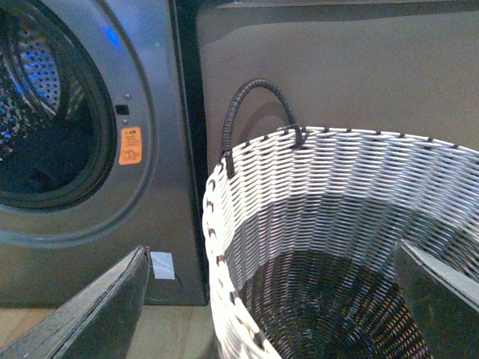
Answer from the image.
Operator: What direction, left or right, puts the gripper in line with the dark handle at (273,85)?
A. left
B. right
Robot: B.
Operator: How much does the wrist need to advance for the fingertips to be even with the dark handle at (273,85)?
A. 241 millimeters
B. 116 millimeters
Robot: A.
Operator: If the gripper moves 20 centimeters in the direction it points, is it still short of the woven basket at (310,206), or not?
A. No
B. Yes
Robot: B.
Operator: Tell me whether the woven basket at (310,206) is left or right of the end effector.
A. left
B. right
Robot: B.
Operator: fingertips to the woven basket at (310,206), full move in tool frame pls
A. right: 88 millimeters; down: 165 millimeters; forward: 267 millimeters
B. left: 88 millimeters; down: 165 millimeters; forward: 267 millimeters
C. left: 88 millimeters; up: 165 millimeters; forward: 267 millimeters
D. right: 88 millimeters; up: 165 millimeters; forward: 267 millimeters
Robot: A.
